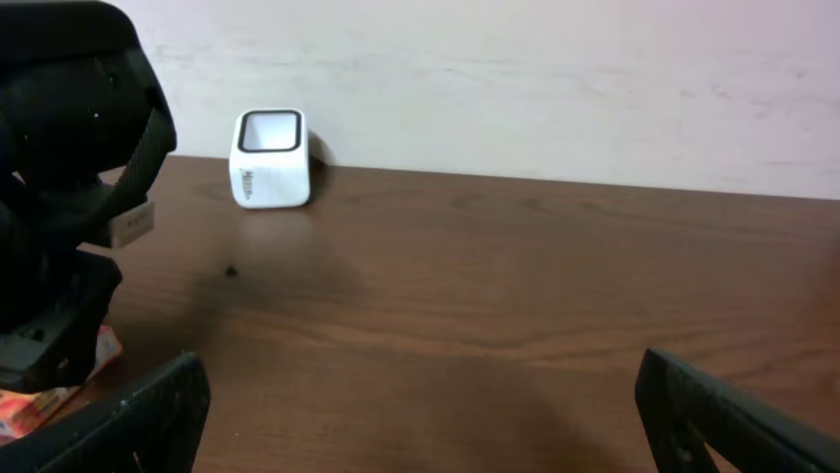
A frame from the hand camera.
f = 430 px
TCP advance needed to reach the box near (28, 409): 11.0 centimeters
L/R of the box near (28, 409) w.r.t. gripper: left
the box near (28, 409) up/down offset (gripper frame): down by 12.5 centimeters
